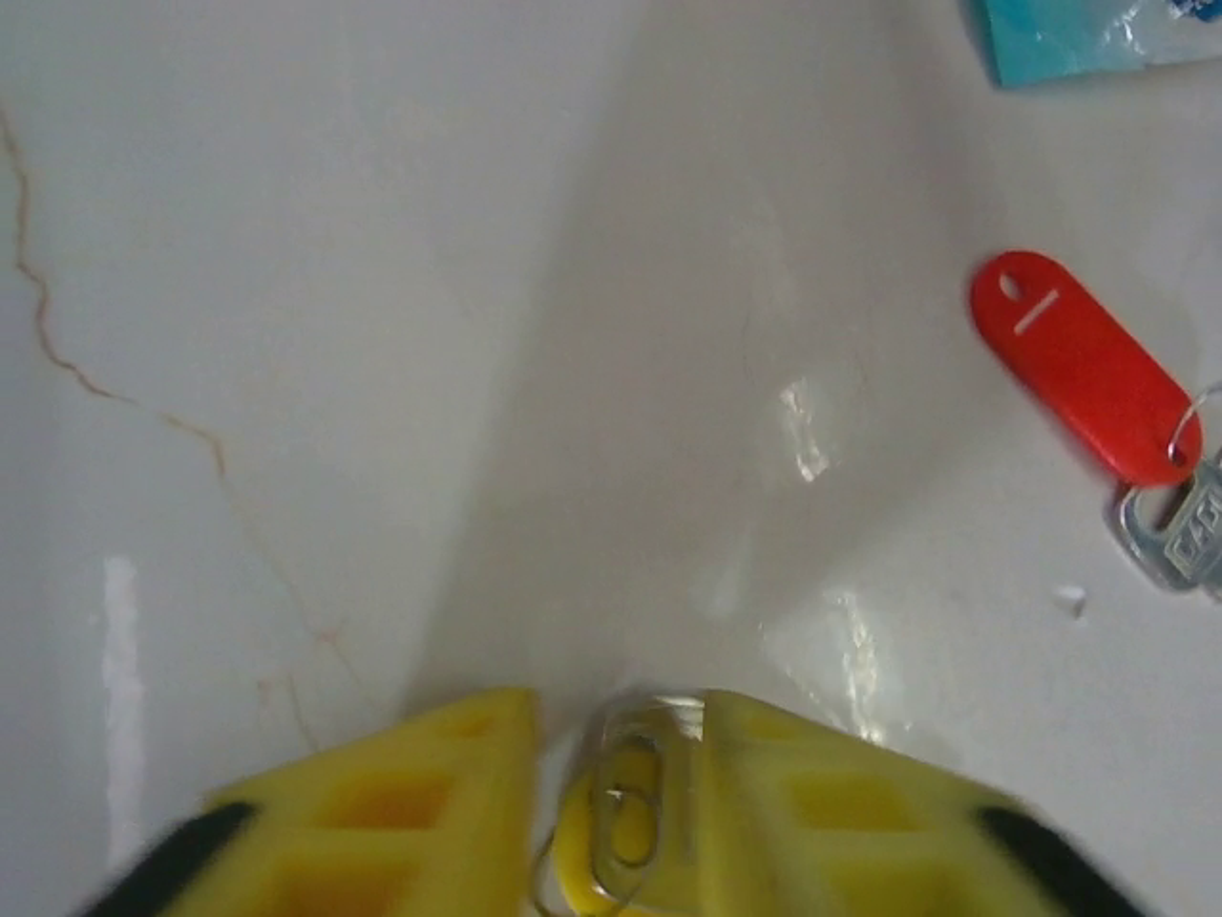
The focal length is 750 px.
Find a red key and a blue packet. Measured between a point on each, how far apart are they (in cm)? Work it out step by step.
Red key: pixel (1037, 316), depth ≈ 12.8 cm
Blue packet: pixel (1045, 39), depth ≈ 14.3 cm
Offset across the image ≈ 5.7 cm
Depth offset = 14.3 - 12.8 = 1.5 cm
Distance = √(offset across the image² + depth offset²) = √(5.7² + 1.5²) = 5.9 cm
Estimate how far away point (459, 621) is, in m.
0.096
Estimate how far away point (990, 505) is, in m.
0.120
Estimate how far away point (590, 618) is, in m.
0.100
